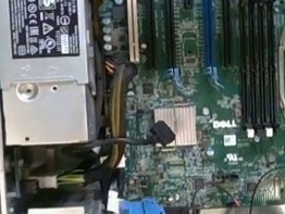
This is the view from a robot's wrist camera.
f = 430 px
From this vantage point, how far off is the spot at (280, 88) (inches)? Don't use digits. Nineteen inches.
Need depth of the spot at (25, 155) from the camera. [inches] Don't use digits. Fourteen inches.
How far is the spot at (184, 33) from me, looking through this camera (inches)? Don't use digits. Nineteen inches.
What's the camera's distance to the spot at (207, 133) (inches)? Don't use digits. Nineteen inches.
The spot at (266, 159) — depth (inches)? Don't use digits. Nineteen inches.
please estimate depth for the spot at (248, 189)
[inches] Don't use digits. Nineteen inches.
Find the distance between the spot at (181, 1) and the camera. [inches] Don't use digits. Nineteen inches.
